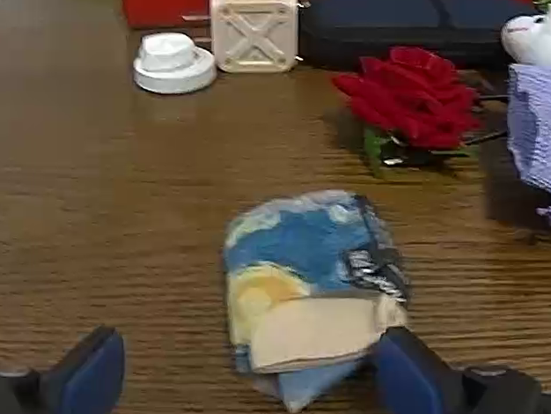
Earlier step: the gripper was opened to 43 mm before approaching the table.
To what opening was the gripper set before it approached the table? The gripper was opened to 43 mm.
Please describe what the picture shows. A gripper is positioned over a wooden surface near a folded, multicoloured item with a blue and yellow painted pattern, while a red artificial-looking rose, a white round object, a beige box-like object with an X on it and other items lie beyond it.
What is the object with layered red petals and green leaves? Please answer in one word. Rose
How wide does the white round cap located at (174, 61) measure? about 4.1 cm
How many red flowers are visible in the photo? There is one red flower.
